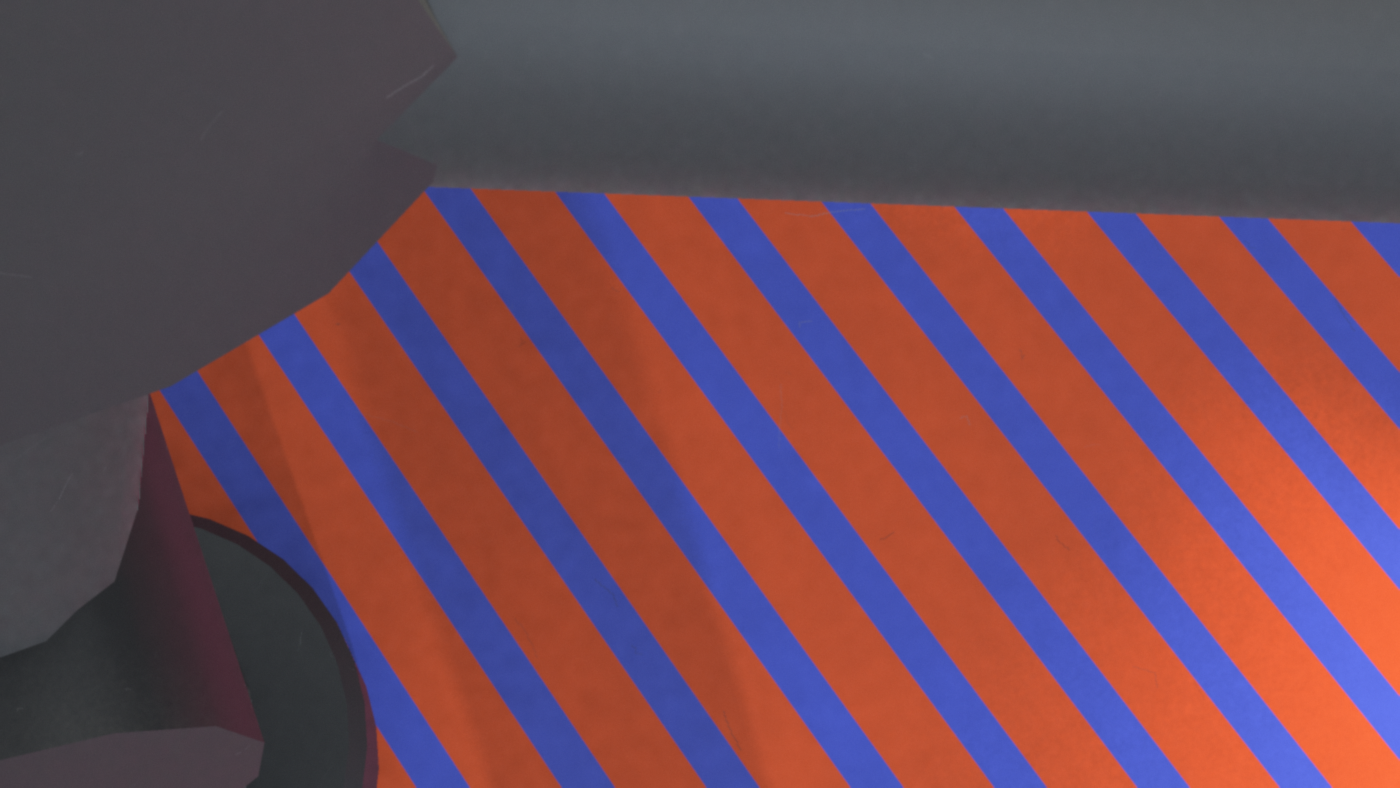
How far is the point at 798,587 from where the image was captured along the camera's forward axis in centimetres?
59.0

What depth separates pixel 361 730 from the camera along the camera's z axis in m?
0.54

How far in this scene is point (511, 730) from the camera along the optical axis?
57.4cm

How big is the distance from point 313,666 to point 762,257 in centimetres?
17.7

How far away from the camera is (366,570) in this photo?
0.59m

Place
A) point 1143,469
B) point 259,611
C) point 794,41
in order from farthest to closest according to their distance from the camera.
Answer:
point 1143,469
point 259,611
point 794,41

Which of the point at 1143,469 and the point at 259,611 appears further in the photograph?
the point at 1143,469

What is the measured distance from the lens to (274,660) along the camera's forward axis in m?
0.54

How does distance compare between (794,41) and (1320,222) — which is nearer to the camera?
(794,41)

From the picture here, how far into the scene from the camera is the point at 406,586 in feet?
1.93

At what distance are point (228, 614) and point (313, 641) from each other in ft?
0.07

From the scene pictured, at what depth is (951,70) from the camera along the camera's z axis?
0.686 ft

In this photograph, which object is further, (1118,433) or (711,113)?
(1118,433)

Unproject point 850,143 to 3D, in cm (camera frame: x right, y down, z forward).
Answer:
(1.5, -2.5, 21.6)

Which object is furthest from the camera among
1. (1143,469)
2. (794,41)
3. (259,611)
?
(1143,469)

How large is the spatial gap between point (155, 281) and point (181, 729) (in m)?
0.16

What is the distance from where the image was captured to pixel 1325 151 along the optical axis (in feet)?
0.74

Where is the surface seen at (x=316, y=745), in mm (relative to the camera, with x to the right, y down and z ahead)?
(-94, 86, 535)

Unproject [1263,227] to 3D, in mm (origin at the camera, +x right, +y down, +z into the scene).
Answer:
(164, -48, 634)

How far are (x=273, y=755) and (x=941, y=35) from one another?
14.68 inches

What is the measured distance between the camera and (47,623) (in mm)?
343

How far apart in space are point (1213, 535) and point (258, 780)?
0.26 m

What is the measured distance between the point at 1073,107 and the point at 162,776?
0.754 ft
